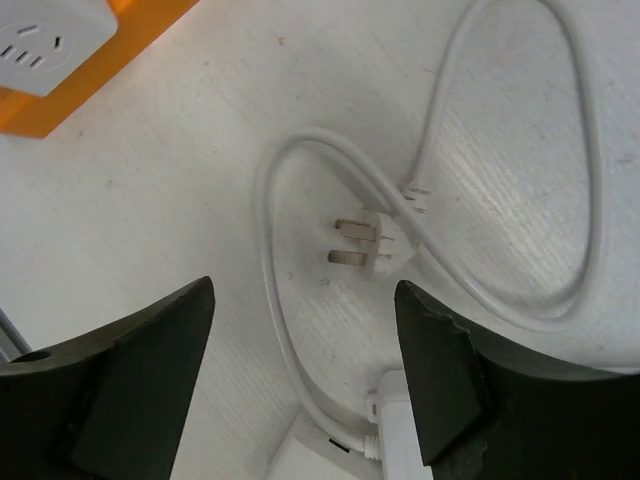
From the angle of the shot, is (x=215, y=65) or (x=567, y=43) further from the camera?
(x=215, y=65)

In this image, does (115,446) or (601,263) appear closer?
(115,446)

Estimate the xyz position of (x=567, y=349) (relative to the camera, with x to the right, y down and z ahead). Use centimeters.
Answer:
(12.1, 5.1, 19.1)

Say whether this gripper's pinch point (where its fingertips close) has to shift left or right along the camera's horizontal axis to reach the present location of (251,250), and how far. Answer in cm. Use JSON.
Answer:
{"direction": "left", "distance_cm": 3.3}

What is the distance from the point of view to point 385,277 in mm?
206

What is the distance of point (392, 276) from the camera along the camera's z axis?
206mm

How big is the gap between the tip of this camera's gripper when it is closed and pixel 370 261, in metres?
0.046

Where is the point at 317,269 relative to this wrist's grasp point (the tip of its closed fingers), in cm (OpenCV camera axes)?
(0.5, -0.4, 6.5)

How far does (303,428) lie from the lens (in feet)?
0.700

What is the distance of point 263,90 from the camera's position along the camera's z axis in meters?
0.206

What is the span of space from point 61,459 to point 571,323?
8.11 inches

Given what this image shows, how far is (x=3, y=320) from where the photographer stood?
278 mm

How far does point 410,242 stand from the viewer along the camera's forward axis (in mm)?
185

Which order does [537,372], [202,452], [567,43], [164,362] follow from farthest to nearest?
[202,452] > [567,43] > [164,362] > [537,372]

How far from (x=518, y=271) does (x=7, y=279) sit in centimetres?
32.5

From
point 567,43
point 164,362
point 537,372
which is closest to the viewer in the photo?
point 537,372

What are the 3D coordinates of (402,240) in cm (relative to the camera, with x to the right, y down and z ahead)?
(3.8, -0.3, 18.1)

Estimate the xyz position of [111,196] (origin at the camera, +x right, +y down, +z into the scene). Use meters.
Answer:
(-0.128, -0.030, 0.239)

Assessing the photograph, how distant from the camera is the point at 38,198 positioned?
0.828ft

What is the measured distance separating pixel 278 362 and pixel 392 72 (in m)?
0.169

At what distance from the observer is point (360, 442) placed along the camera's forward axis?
8.26 inches

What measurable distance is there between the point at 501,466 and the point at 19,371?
0.278ft

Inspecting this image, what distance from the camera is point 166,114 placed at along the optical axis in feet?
0.725

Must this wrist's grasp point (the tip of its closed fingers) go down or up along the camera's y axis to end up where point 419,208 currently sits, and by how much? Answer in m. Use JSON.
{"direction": "up", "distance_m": 0.035}

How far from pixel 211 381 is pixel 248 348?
3.6 cm

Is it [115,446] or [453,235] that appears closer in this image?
[115,446]

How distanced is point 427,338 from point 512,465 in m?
0.044
